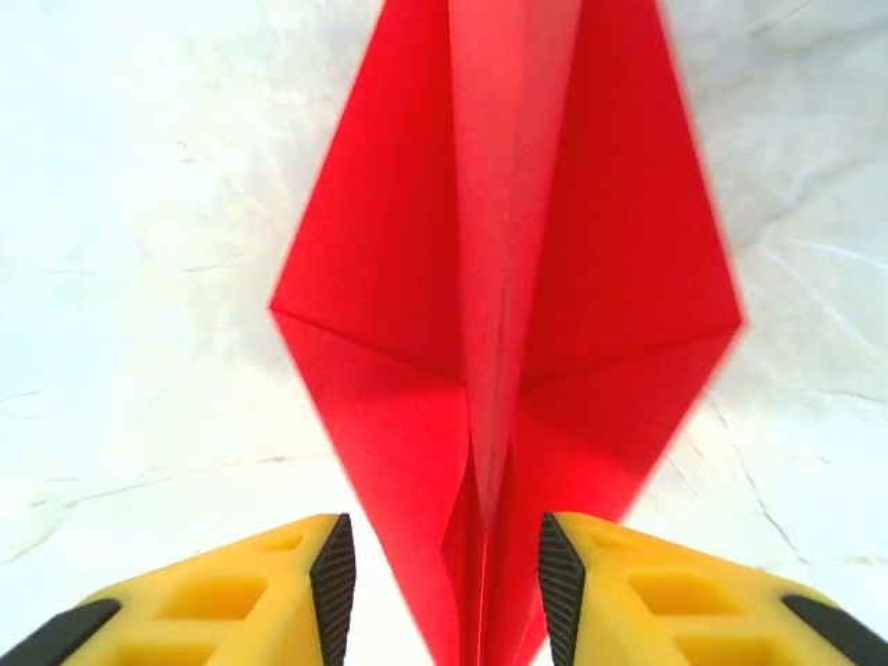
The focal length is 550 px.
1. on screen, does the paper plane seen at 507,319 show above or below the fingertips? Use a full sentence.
In the photo, the paper plane seen at 507,319 is above the fingertips.
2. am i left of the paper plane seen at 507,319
yes
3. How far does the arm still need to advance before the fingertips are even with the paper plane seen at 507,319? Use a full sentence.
The remaining forward travel before the fingers are even with the paper plane seen at 507,319 is 0.04 meters.
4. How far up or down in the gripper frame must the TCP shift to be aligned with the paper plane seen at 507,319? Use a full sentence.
The up/down move of the end effector in its own frame that lines it up with the paper plane seen at 507,319 is 0.02 meters up.
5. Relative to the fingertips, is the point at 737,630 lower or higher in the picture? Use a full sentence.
In the picture, the point at 737,630 appears lower than the fingertips.
